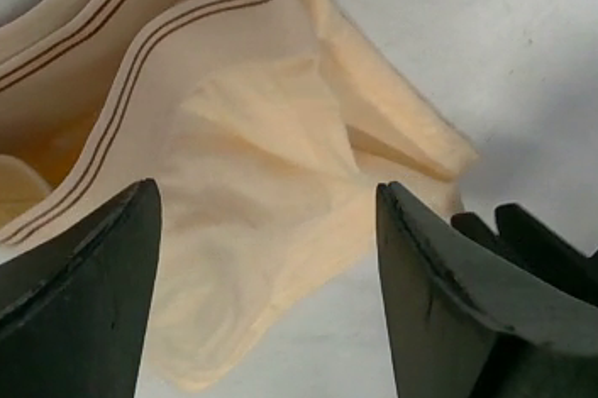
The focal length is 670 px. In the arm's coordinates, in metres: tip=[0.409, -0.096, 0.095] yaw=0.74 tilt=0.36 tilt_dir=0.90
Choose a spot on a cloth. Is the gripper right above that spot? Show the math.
Cloth: pixel (192, 61)
Spot straight below the gripper: (194, 3)
Offset right in the image ≈ -0.003 m
Offset up in the image ≈ -0.019 m
Image right, in the arm's axes = (cos(yaw), sin(yaw)) = (cos(0.74), sin(0.74)) = (0.738, 0.674)
Image up, in the arm's axes = (-sin(yaw), cos(yaw)) = (-0.674, 0.738)
Move = offset right · image right + offset up · image up = -0.003 · (0.738, 0.674) + (-0.019) · (-0.674, 0.738) = (0.011, -0.016) m
Target = tip + move = (0.409, -0.096) + (0.011, -0.016) = (0.420, -0.112) m
Distance to move = √(0.011² + (-0.016)²) = 0.019 m
Lined up (within 0.02 m)? 0.019 < 0.02, so yes
